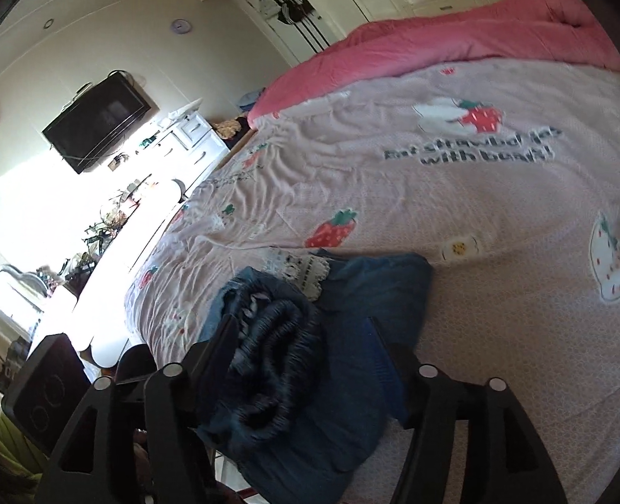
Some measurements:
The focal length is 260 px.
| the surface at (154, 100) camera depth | 154.3 centimetres |
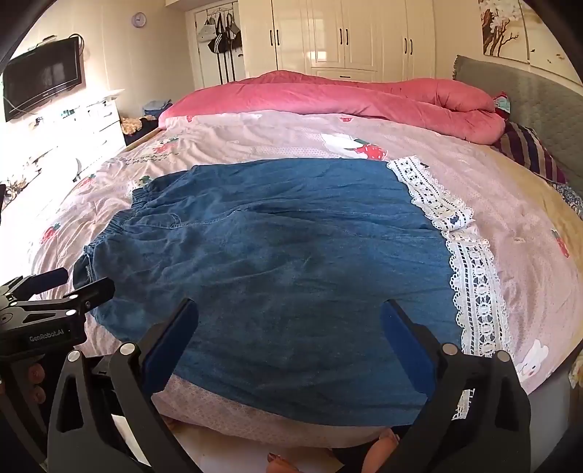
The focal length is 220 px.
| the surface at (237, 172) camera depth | 36.8 centimetres |
